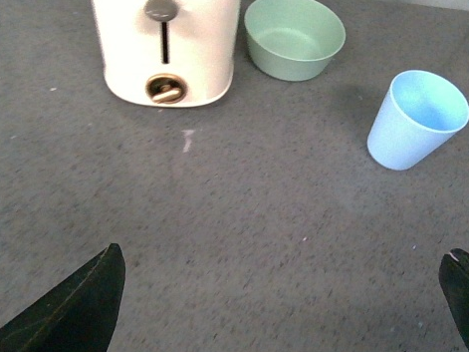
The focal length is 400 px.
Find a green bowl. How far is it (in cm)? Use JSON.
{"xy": [296, 34], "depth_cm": 51.5}
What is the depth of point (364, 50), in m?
0.529
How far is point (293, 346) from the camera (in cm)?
31.0
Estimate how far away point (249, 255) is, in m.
0.347
